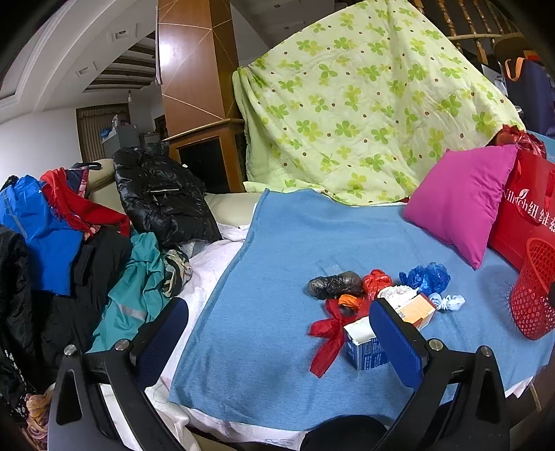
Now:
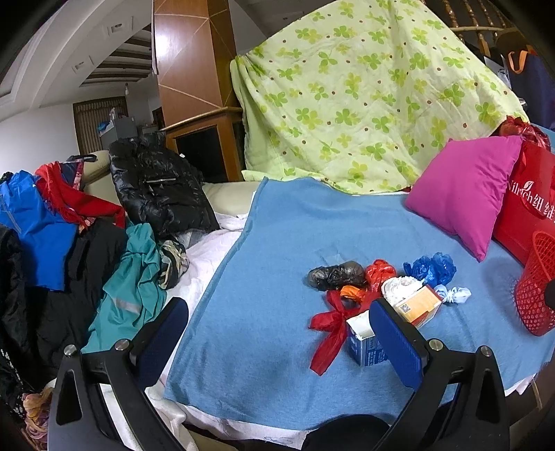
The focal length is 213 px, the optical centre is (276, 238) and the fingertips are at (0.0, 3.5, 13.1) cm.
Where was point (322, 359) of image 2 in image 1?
[321, 363]
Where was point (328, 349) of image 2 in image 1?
[327, 354]
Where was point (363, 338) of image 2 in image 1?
[359, 343]
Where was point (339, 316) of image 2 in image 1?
[337, 323]
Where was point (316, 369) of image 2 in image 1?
[316, 372]
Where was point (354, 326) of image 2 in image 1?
[351, 332]
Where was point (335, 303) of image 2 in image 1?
[333, 311]
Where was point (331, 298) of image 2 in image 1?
[329, 307]
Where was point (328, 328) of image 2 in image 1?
[326, 335]
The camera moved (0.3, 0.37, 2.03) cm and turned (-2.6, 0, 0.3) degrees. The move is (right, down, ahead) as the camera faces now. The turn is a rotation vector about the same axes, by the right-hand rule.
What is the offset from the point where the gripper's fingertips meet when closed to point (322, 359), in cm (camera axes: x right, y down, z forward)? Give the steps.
Same point in image 1: (321, 363)
Lens distortion: too large to triangulate
Depth ≈ 23.2 cm
Right of the camera ≈ 5.7 cm
Down from the camera ≈ 15.2 cm
From the fingertips = (right, down, depth) − fingertips = (5.7, 15.2, 23.2) − (0.0, 3.5, 13.1) = (5.7, 11.7, 10.1) cm
Is that point where the fingertips would close? no
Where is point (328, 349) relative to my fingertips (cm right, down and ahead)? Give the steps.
Same point in image 1: (327, 354)
Lens distortion: too large to triangulate
Depth ≈ 24.5 cm
Right of the camera ≈ 6.7 cm
Down from the camera ≈ 14.5 cm
From the fingertips = (right, down, depth) − fingertips = (6.7, 14.5, 24.5) − (0.0, 3.5, 13.1) = (6.7, 11.0, 11.4) cm
Is that point where the fingertips would close? no
